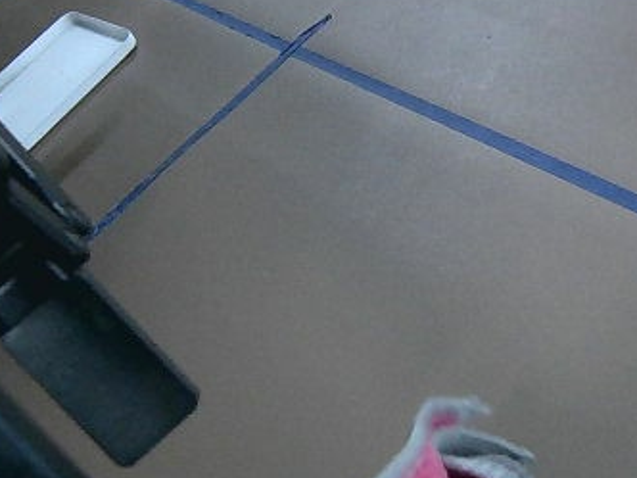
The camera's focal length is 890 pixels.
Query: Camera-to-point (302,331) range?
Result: 18.2 in.
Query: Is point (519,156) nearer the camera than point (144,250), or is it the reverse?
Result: Point (519,156).
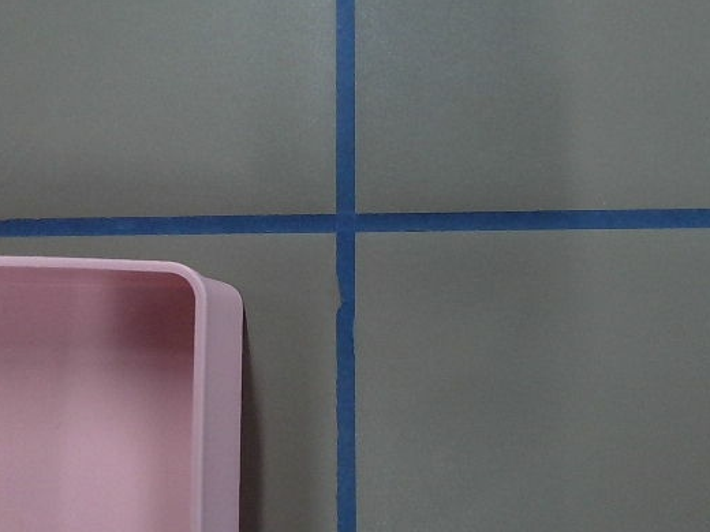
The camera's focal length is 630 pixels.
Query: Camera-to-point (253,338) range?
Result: 13.5 in.
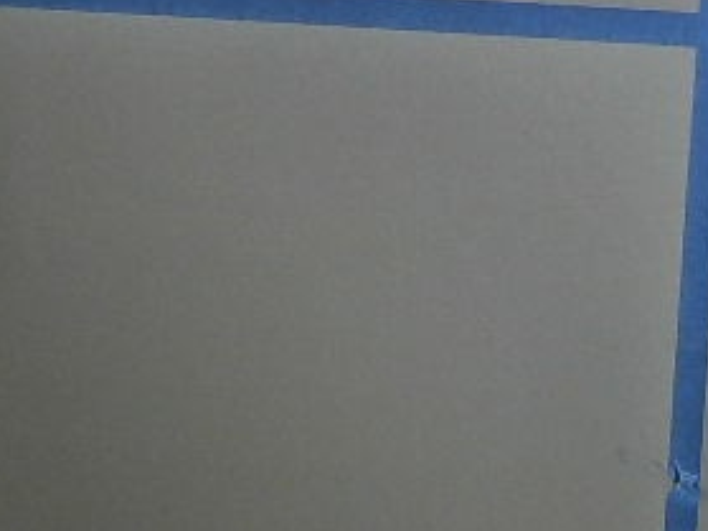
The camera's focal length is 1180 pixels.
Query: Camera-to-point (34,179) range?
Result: 14.3 in.
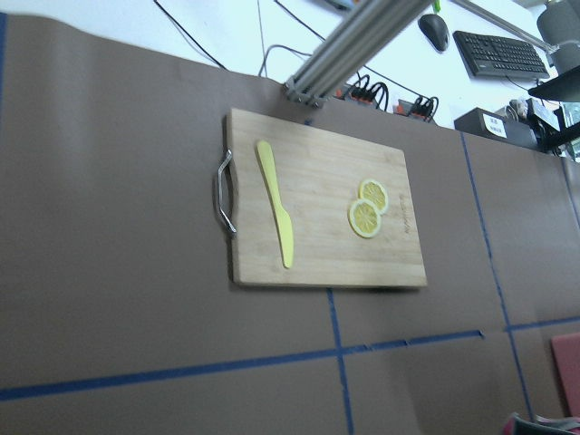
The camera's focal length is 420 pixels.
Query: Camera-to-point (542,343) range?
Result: 32.2 in.
